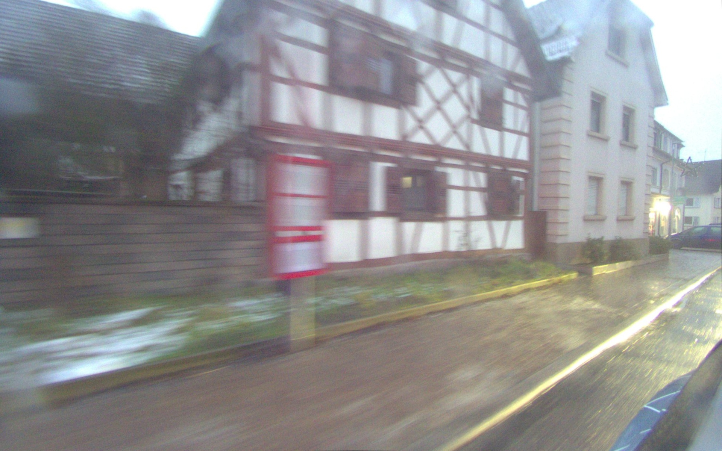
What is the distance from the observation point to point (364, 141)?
23.7ft

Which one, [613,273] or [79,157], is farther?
[613,273]

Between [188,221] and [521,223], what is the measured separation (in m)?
8.59

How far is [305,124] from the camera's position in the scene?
3.96 meters

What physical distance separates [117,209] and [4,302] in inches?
62.5

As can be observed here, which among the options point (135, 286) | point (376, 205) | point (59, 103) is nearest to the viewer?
point (59, 103)

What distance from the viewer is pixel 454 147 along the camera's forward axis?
8.66 metres

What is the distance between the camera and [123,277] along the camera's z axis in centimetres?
515

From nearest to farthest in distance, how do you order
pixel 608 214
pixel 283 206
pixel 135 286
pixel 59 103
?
pixel 283 206 < pixel 59 103 < pixel 135 286 < pixel 608 214

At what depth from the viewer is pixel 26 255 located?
461 cm

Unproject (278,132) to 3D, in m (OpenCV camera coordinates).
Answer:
(-1.30, -1.44, 6.26)

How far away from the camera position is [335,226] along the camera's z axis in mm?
6947

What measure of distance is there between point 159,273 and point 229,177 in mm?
1701

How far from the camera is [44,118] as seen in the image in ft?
15.5

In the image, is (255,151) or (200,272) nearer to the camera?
(200,272)

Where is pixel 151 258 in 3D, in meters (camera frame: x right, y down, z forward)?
(-2.93, 0.50, 5.34)

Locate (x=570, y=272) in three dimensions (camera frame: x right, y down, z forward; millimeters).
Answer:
(5334, 1222, 9305)

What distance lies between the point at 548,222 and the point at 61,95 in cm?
1179

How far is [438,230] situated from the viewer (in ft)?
27.7

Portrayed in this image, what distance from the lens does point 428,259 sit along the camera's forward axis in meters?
8.18

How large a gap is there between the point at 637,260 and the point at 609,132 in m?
4.31

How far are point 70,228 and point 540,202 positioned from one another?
11635 mm

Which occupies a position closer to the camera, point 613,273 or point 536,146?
point 613,273
